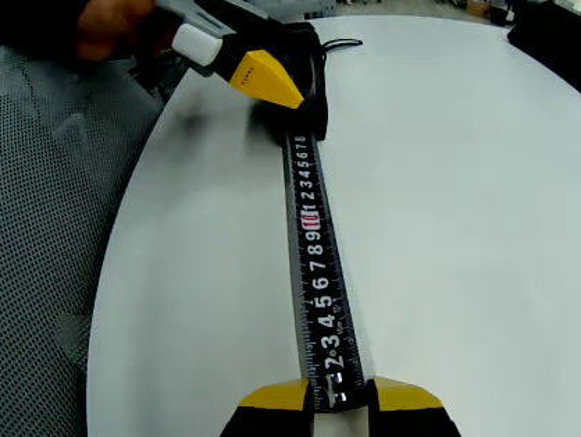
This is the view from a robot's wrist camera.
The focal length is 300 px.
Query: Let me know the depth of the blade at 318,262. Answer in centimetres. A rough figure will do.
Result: 14 centimetres or so.
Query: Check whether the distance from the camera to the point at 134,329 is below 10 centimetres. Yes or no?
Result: no
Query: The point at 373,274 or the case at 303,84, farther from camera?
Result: My answer is the case at 303,84.
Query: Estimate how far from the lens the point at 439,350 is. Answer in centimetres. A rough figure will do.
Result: I'd estimate 12 centimetres.
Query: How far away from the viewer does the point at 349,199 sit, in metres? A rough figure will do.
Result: About 0.18 metres from the camera.
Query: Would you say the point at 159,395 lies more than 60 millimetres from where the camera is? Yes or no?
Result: yes
